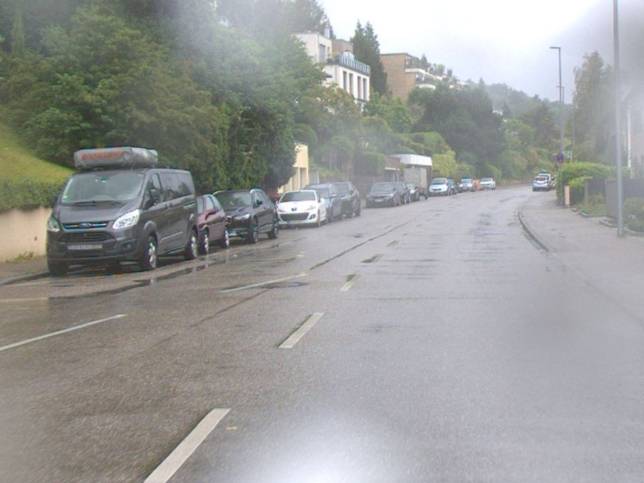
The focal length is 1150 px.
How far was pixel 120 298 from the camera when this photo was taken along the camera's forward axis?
22147 millimetres

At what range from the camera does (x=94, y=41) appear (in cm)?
3453

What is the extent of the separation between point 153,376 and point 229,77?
31.9 m

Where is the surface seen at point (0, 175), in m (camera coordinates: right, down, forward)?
(-7.83, -1.57, 29.53)

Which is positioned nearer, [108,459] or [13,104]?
[108,459]

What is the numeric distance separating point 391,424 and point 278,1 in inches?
2602

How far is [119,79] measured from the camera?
34241 millimetres

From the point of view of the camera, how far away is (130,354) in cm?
1162

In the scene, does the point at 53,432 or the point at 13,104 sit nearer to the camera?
the point at 53,432

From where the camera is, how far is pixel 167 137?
3376cm

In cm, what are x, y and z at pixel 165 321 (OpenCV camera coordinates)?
(-191, 94, 1472)

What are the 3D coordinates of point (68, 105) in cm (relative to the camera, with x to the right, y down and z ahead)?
(-710, -370, 3363)

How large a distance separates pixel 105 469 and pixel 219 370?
139 inches

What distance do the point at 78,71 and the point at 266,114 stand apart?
1586 cm

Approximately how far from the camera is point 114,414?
8.45m

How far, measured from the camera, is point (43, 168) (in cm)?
3367

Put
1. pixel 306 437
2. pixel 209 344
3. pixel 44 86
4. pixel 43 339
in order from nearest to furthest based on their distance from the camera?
pixel 306 437
pixel 209 344
pixel 43 339
pixel 44 86

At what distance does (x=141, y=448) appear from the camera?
736cm

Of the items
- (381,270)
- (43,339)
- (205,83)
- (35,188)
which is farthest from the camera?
(205,83)

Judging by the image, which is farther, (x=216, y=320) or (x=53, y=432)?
(x=216, y=320)

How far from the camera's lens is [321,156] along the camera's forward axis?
79275 millimetres

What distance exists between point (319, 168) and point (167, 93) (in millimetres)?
44244

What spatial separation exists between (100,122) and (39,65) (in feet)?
27.7
